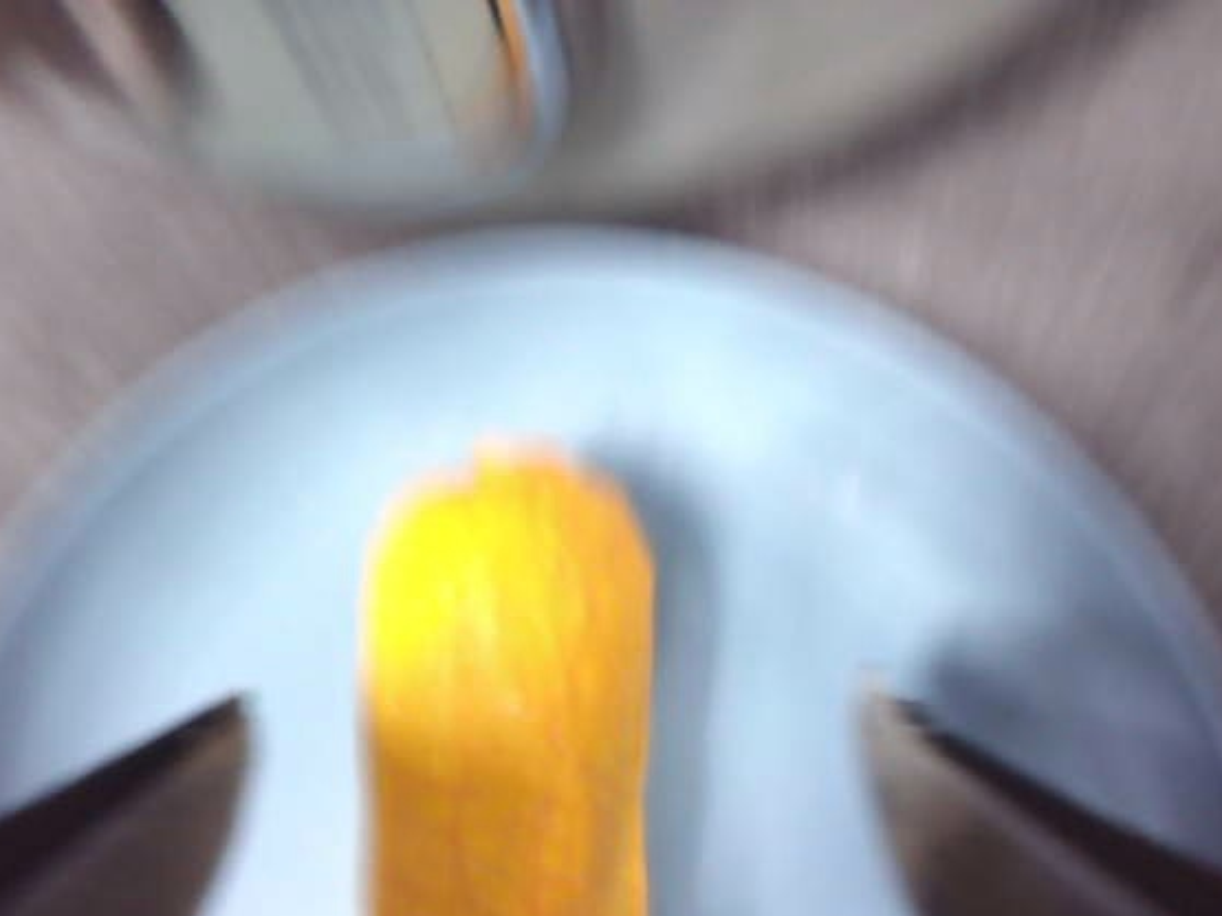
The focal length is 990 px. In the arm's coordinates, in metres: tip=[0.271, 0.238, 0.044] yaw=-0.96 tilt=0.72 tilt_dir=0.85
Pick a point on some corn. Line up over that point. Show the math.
Corn: pixel (505, 729)
Spot straight below the gripper: (560, 717)
Gap right in the image ≈ -0.004 m
Gap up in the image ≈ -0.004 m
Image right, in the arm's axes = (cos(yaw), sin(yaw)) = (cos(-0.96), sin(-0.96)) = (0.574, -0.819)
Image up, in the arm's axes = (-sin(yaw), cos(yaw)) = (0.819, 0.574)
Move = gap right * image right + gap up * image up = -0.004 * (0.574, -0.819) + (-0.004) * (0.819, 0.574) = (-0.006, 0.001) m
New position = tip + move = (0.271, 0.238) + (-0.006, 0.001) = (0.265, 0.239) m
Length of the move = sqrt((-0.006)^2 + 0.001^2) = 0.006 m
Lined up before the move (within 0.02 m)? 0.006 < 0.02, so yes
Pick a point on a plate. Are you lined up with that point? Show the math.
Plate: pixel (897, 507)
Spot straight below the gripper: (560, 717)
Gap right in the image ≈ 0.049 m
Gap up in the image ≈ 0.034 m
Image right, in the arm's axes = (cos(yaw), sin(yaw)) = (cos(-0.96), sin(-0.96)) = (0.574, -0.819)
Image up, in the arm's axes = (-sin(yaw), cos(yaw)) = (0.819, 0.574)
Move = gap right * image right + gap up * image up = 0.049 * (0.574, -0.819) + 0.034 * (0.819, 0.574) = (0.056, -0.021) m
New position = tip + move = (0.271, 0.238) + (0.056, -0.021) = (0.327, 0.217) m
Length of the move = sqrt(0.056^2 + (-0.021)^2) = 0.060 m
Lined up (within 0.02 m)? 0.060 >= 0.02, so no
